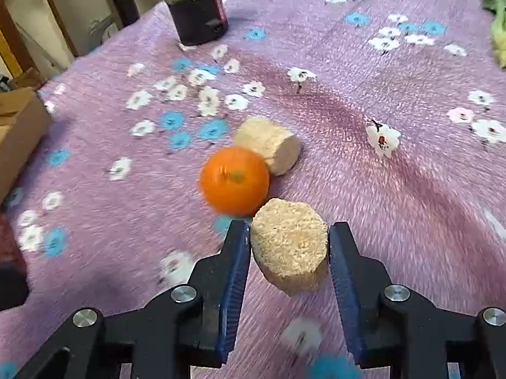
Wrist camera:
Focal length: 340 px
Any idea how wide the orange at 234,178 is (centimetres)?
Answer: about 4 centimetres
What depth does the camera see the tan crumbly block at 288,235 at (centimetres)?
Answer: about 12 centimetres
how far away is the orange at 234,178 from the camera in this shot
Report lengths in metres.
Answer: about 0.17 metres
